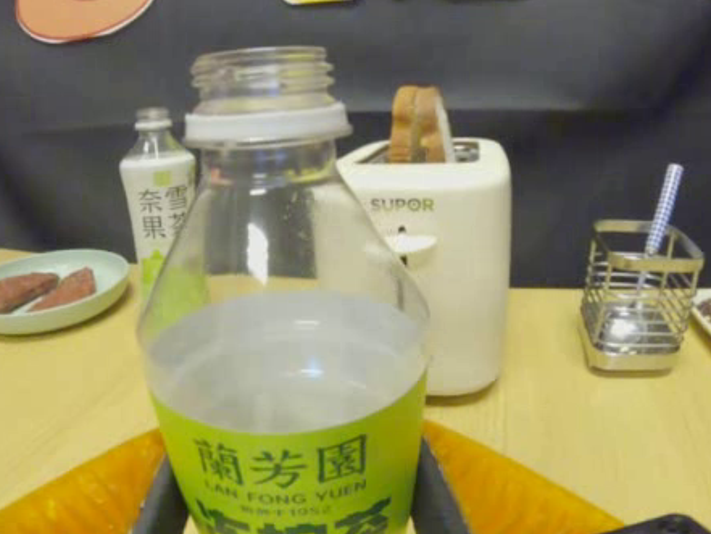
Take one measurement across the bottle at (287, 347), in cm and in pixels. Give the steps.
True size ≈ 6.2 cm
Opposite edges: (142, 347), (428, 347)
Apparent size = 428 - 142 = 286 px
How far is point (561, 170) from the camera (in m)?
0.538
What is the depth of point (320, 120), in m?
0.107
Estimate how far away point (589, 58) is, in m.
0.494
